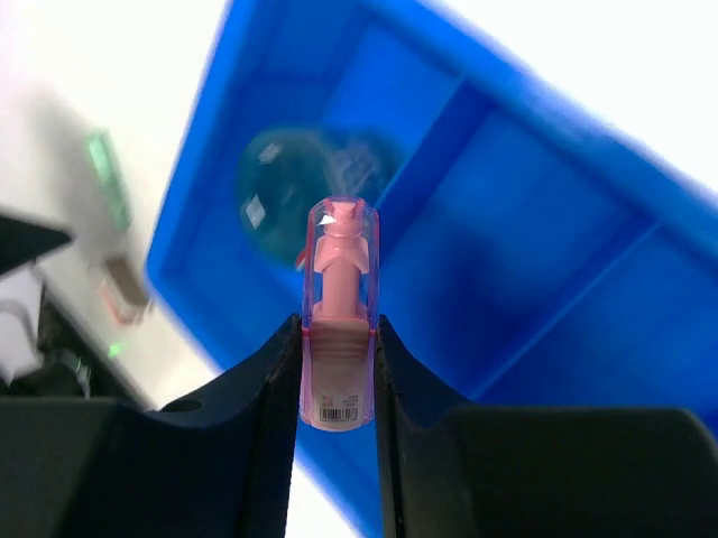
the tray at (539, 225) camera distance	20.4 cm.
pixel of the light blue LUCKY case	No light blue LUCKY case visible.
